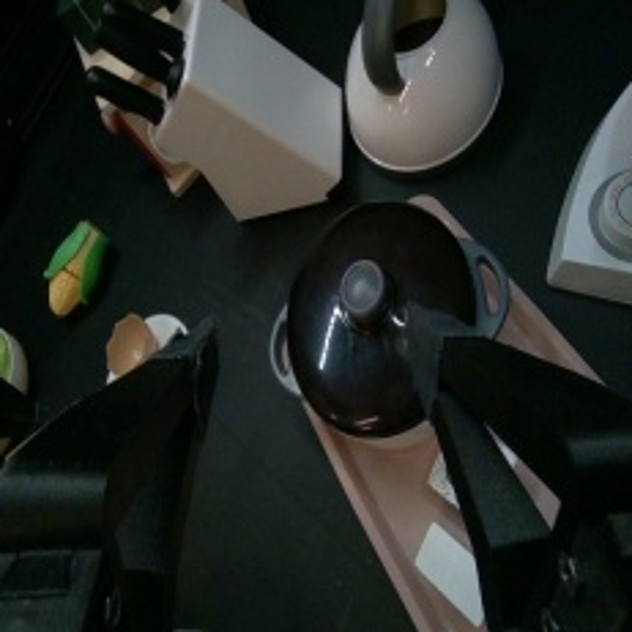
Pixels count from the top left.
Ignore everything else; how wide is the knife block at pixel (258, 121)? A rough figure will do. Write numbers in words.
Answer: five inches
what is distance of the kettle at pixel (425, 72) to the camera
A rough figure will do. Write numbers in words.
Answer: twelve inches
Tell me how far it is between the knife block at pixel (258, 121) and the kettle at pixel (425, 72). A rough figure will do. Write numbers in words.
Answer: five inches
